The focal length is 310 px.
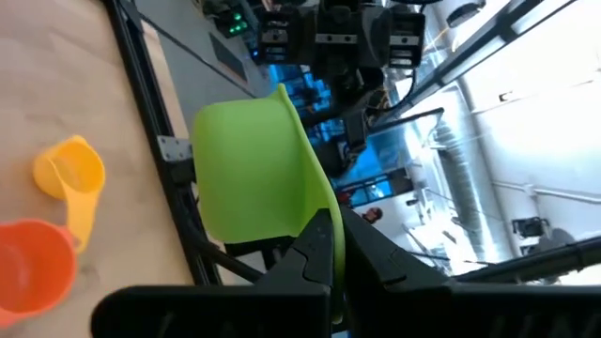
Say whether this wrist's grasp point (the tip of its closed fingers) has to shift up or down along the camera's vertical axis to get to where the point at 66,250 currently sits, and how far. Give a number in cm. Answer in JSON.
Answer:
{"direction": "down", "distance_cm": 6.2}

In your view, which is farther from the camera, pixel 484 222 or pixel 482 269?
pixel 484 222

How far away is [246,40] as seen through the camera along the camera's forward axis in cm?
590.6

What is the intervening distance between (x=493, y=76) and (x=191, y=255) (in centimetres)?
354.4

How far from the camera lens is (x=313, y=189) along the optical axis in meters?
0.118

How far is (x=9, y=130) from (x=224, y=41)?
16.598ft

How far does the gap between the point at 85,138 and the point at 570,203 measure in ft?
11.619

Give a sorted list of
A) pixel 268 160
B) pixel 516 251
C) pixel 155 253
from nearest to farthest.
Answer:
pixel 268 160 < pixel 155 253 < pixel 516 251

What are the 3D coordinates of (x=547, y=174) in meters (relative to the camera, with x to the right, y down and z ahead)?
(2.315, 0.020, 2.847)

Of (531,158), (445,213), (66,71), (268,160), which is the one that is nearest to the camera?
(268,160)

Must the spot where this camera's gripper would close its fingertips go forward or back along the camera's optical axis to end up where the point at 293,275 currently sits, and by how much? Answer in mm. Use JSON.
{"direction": "back", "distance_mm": 48}

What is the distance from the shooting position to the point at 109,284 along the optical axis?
0.409m

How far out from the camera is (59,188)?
1.145 feet

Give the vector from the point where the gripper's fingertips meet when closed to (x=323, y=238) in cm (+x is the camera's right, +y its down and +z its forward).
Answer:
(-0.5, -0.2, -3.0)

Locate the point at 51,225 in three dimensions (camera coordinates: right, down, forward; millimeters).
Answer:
(-250, 53, 299)

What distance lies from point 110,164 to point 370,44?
0.429 metres

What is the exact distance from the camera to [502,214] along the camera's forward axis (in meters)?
3.734

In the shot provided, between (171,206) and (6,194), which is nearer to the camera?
(6,194)

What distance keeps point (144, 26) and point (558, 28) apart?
2852 mm

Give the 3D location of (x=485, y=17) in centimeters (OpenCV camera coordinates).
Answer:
(178.8, -152.1, 296.0)

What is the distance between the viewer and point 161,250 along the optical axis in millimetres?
540

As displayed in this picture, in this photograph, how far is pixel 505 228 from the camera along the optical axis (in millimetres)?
3717

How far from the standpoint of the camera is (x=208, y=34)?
4.210 metres

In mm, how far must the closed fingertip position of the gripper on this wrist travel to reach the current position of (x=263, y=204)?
34

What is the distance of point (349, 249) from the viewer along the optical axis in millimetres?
80

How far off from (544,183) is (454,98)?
1372 millimetres

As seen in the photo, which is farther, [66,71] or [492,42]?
[492,42]
